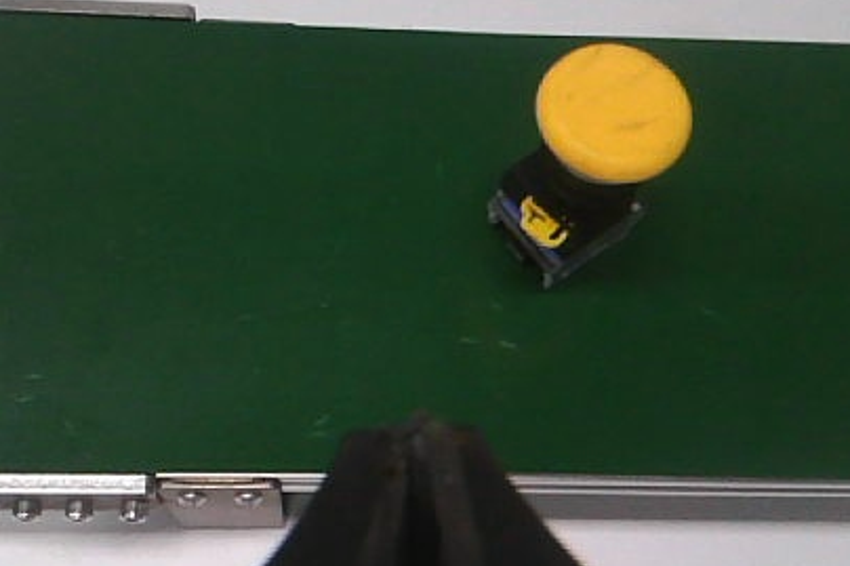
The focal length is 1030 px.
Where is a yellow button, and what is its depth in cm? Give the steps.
Pixel: (615, 108)
Edges: (537, 112), (691, 112)
Size in the image = 691 - 537 = 154 px
True size ≈ 3.7 cm
Depth = focal length × true size / size in the image = 1030 × 3.7 / 154 = 24.7 cm
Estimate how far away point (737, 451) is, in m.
0.295
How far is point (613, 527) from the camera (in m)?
0.355
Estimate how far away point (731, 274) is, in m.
0.317
